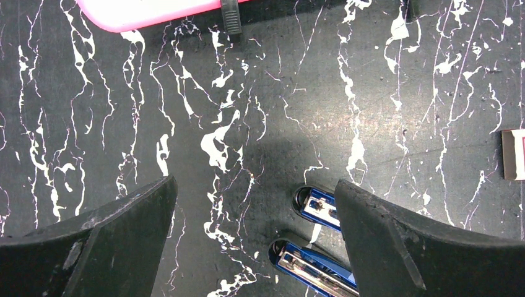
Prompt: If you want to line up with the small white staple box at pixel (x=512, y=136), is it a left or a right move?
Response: Right, I think.

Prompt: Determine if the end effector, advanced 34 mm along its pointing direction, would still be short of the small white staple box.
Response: Yep

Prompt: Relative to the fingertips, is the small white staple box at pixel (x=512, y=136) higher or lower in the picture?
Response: The small white staple box at pixel (x=512, y=136) is higher in the picture.

